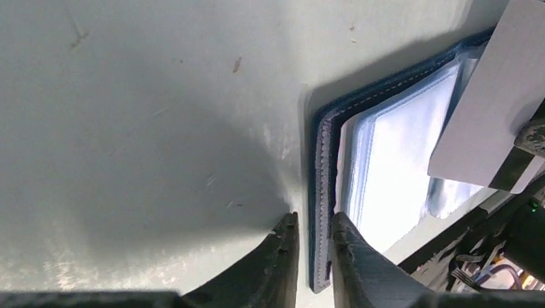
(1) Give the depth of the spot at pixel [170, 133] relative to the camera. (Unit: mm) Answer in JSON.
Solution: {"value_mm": 101}
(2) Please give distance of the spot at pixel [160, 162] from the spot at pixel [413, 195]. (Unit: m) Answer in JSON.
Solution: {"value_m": 0.131}
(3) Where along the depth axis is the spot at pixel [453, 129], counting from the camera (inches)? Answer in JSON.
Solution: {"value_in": 6.8}
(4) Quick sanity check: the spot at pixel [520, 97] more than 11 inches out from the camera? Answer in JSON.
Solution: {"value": false}
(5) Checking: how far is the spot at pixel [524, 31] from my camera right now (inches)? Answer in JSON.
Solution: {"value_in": 5.9}
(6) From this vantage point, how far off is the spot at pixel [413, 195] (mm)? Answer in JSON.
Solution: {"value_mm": 190}
